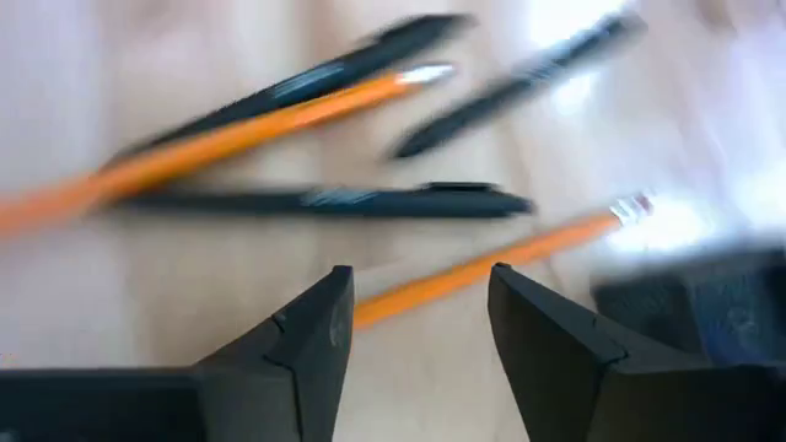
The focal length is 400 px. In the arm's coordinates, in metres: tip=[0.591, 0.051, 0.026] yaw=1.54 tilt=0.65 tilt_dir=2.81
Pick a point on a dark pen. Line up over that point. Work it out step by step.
Dark pen: pixel (443, 200)
Going straight down, the gripper lands at: (401, 295)
Gap right in the picture ≈ 0.015 m
Gap up in the picture ≈ 0.034 m
Picture right, in the arm's axes = (cos(yaw), sin(yaw)) = (cos(1.54), sin(1.54)) = (0.031, 1.000)
Picture up, in the arm's axes = (-sin(yaw), cos(yaw)) = (-1.000, 0.031)
Move = gap right · picture right + gap up · picture up = 0.015 · (0.031, 1.000) + 0.034 · (-1.000, 0.031) = (-0.034, 0.016) m
Goal = tip + move = (0.591, 0.051) + (-0.034, 0.016) = (0.557, 0.067) m
Length of the move = √((-0.034)² + 0.016²) = 0.038 m
Lined up already (within 0.02 m)? 0.038 ≥ 0.02, so no
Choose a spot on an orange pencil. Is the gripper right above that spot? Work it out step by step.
Orange pencil: pixel (58, 203)
Going straight down, the gripper lands at: (401, 295)
Gap right in the picture ≈ -0.103 m
Gap up in the picture ≈ 0.023 m
Picture right, in the arm's axes = (cos(yaw), sin(yaw)) = (cos(1.54), sin(1.54)) = (0.031, 1.000)
Picture up, in the arm's axes = (-sin(yaw), cos(yaw)) = (-1.000, 0.031)
Move = gap right · picture right + gap up · picture up = -0.103 · (0.031, 1.000) + 0.023 · (-1.000, 0.031) = (-0.026, -0.102) m
Goal = tip + move = (0.591, 0.051) + (-0.026, -0.102) = (0.565, -0.051) m
Length of the move = √((-0.026)² + (-0.102)²) = 0.105 m
Lined up (within 0.02 m)? 0.105 ≥ 0.02, so no
